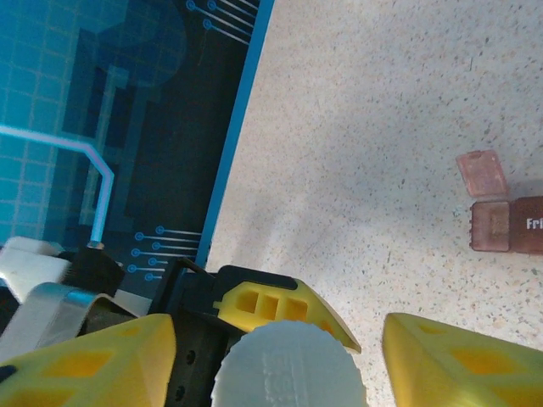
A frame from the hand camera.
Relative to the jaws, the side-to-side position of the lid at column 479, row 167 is 148 mm right.
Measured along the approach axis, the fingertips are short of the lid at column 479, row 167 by 160 mm.
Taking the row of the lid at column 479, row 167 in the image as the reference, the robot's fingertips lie below it.
